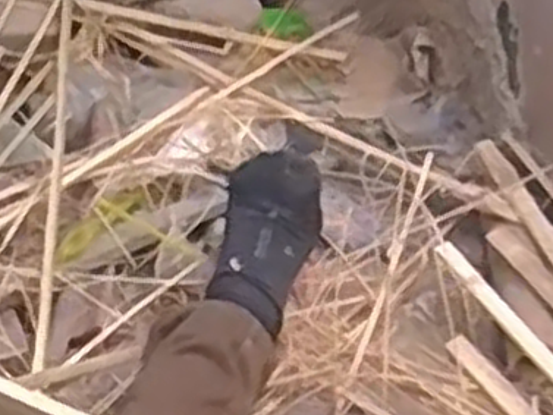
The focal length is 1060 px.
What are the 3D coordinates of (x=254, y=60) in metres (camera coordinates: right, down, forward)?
(-0.028, -0.179, 1.324)

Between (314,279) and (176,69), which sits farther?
(176,69)

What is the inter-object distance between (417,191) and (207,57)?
0.362 metres

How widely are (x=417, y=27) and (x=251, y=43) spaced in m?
0.201

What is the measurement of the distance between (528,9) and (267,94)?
0.982ft

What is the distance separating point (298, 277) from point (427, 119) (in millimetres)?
327

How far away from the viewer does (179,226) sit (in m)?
1.072

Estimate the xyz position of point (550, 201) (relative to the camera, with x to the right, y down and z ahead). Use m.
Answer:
(0.284, -0.005, 1.137)

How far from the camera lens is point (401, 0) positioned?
135.0 centimetres

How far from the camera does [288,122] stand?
1226 millimetres

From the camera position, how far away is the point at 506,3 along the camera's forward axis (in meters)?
1.177

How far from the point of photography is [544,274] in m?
1.103

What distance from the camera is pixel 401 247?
1.077 meters

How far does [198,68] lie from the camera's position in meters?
1.303

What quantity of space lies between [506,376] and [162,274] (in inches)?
13.88

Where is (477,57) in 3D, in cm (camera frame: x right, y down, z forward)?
(22.5, -16.7, 124.1)

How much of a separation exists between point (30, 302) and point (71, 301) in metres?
0.046

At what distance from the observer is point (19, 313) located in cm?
101.3

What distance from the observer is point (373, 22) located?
1.444m
